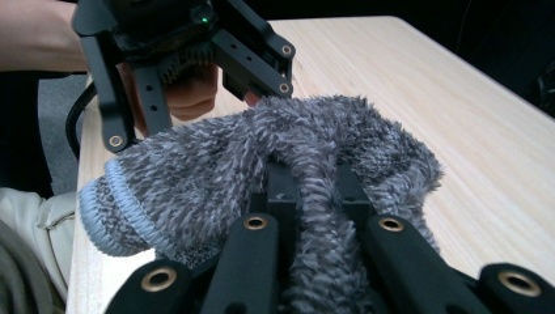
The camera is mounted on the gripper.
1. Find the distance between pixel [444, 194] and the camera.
The camera is 28.9 cm from pixel [444, 194].
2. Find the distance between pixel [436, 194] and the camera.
The camera is 28.8 cm from pixel [436, 194].
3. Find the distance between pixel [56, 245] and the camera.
The camera is 28.8 cm from pixel [56, 245].
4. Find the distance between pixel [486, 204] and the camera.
The camera is 28.5 cm from pixel [486, 204].
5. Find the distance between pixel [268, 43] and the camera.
The camera is 15.5 cm from pixel [268, 43].
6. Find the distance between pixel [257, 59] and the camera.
The camera is 14.9 cm from pixel [257, 59].
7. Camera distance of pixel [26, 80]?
Depth: 34.8 cm.
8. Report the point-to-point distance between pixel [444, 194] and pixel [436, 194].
About 0.9 cm apart.
